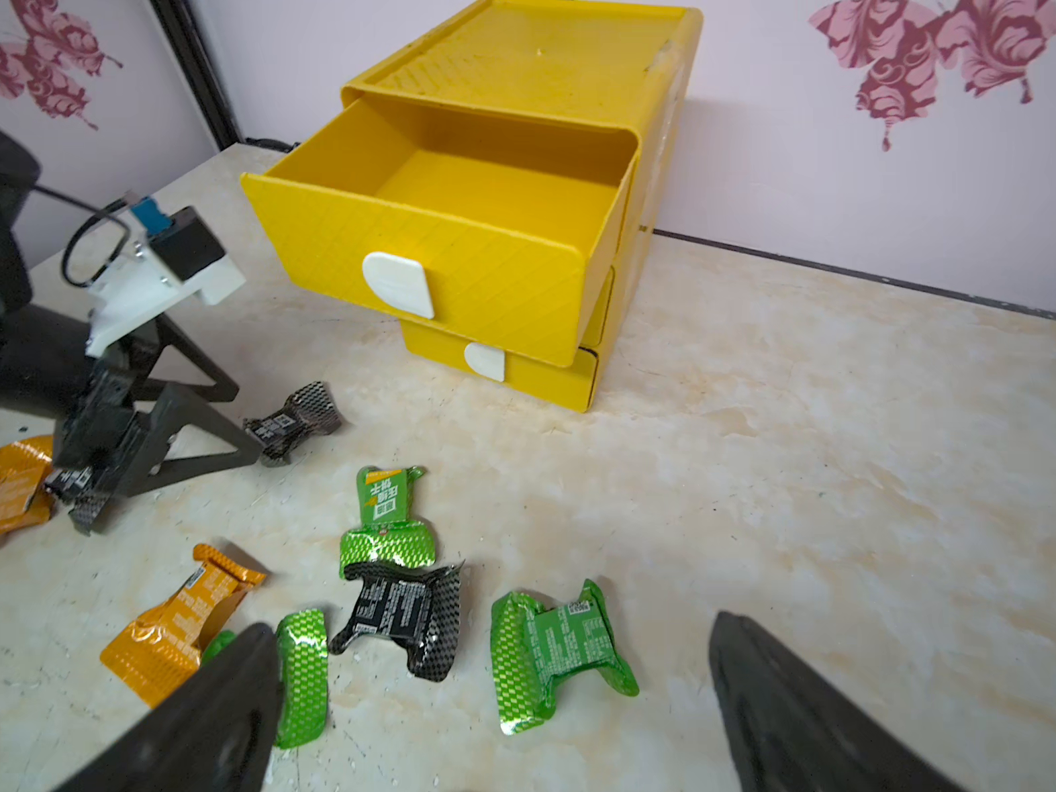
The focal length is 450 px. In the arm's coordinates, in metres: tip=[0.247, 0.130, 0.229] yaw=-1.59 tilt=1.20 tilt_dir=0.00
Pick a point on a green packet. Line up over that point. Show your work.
Green packet: pixel (556, 651)
Going straight down, the gripper lands at: (517, 760)
Offset right in the image ≈ 0.025 m
Offset up in the image ≈ 0.047 m
Image right, in the arm's axes = (cos(yaw), sin(yaw)) = (cos(-1.59), sin(-1.59)) = (-0.019, -1.000)
Image up, in the arm's axes = (-sin(yaw), cos(yaw)) = (1.000, -0.019)
Move = offset right × image right + offset up × image up = 0.025 × (-0.019, -1.000) + 0.047 × (1.000, -0.019) = (0.047, -0.026) m
Goal = tip + move = (0.247, 0.130) + (0.047, -0.026) = (0.294, 0.104) m
Distance to move = √(0.047² + (-0.026)²) = 0.054 m
Already lined up (within 0.02 m)? 0.054 ≥ 0.02, so no
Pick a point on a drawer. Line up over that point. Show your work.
Drawer: pixel (483, 231)
Going straight down, the gripper lands at: (517, 760)
Offset right in the image ≈ -0.007 m
Offset up in the image ≈ 0.148 m
Image right, in the arm's axes = (cos(yaw), sin(yaw)) = (cos(-1.59), sin(-1.59)) = (-0.019, -1.000)
Image up, in the arm's axes = (-sin(yaw), cos(yaw)) = (1.000, -0.019)
Move = offset right × image right + offset up × image up = -0.007 × (-0.019, -1.000) + 0.148 × (1.000, -0.019) = (0.148, 0.004) m
Goal = tip + move = (0.247, 0.130) + (0.148, 0.004) = (0.395, 0.134) m
Distance to move = √(0.148² + 0.004²) = 0.148 m
Already lined up (within 0.02 m)? 0.148 ≥ 0.02, so no
